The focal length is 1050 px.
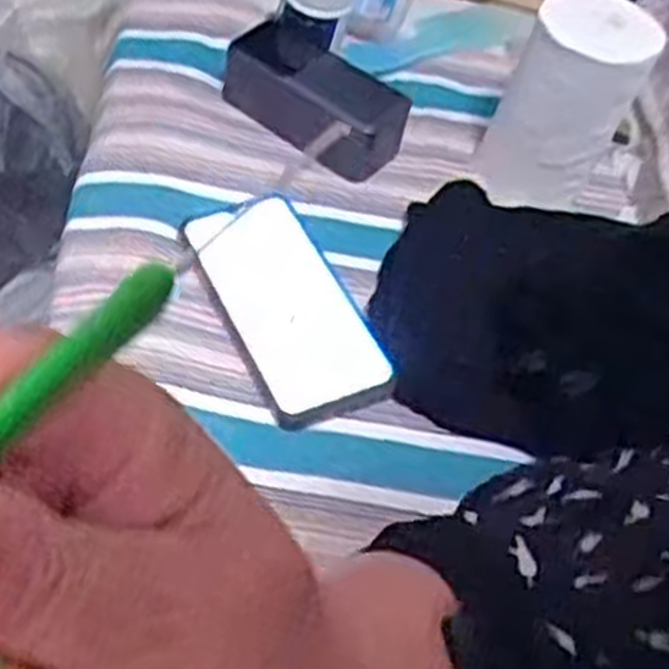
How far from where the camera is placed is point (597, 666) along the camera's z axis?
0.28 meters

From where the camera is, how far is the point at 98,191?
0.70 m

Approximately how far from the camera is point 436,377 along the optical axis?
619mm

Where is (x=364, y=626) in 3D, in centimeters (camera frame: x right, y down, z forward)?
(0.6, 6.0, 21.9)

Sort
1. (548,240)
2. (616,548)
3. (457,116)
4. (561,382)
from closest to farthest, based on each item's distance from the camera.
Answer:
(616,548) < (561,382) < (548,240) < (457,116)

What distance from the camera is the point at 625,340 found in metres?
0.60

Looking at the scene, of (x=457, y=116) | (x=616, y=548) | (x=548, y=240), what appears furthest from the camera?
(x=457, y=116)

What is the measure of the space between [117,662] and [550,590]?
13.8cm

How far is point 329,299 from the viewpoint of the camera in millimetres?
650

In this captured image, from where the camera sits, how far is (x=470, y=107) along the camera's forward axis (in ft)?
2.80

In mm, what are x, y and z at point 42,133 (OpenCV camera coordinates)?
(-254, -175, 885)

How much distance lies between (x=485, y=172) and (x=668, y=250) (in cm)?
18.3

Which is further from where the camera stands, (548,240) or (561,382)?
(548,240)

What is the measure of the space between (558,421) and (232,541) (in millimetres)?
438

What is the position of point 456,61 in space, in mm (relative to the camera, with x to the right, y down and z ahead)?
(99, -225, 873)

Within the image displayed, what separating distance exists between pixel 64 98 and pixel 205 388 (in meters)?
0.42

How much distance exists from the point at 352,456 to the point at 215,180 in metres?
0.23

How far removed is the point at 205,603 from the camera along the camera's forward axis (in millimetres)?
175

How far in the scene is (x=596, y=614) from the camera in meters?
0.28

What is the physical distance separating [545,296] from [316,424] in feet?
0.50

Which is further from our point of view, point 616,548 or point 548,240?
point 548,240

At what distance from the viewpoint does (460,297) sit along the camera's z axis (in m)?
0.63
